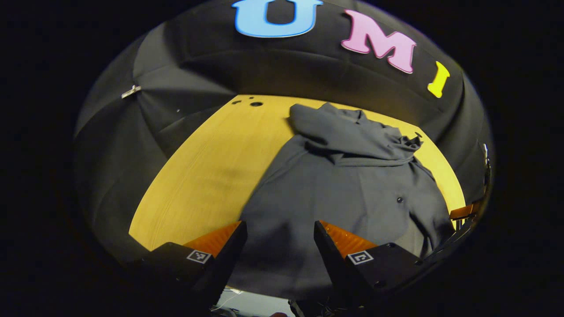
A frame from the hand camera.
The nearer to the camera, of the surface at <365, 75> and the surface at <378, 112>, is the surface at <365, 75>.
Measured from the camera, the farther of the surface at <351, 161> and the surface at <267, 61> is the surface at <267, 61>.
Looking through the camera, the surface at <324, 175> is about 27 cm away.
From the viewpoint of this photo, the surface at <365, 173> is 27 cm away.
From the viewpoint of this photo, the surface at <363, 150> is 28 cm away.
